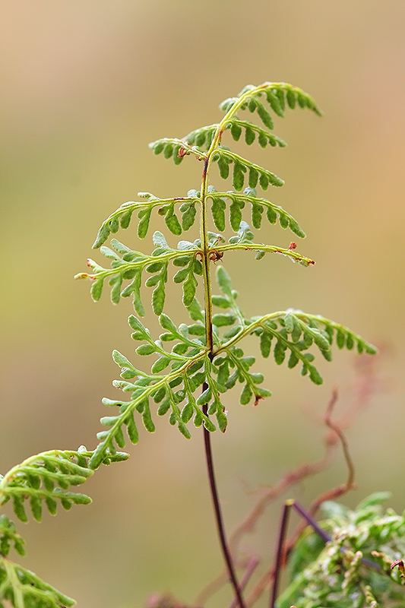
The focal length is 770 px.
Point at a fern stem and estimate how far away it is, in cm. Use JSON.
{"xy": [207, 258], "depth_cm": 13.7}
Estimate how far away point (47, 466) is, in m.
0.128
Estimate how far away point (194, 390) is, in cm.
13.8
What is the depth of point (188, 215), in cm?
13.6
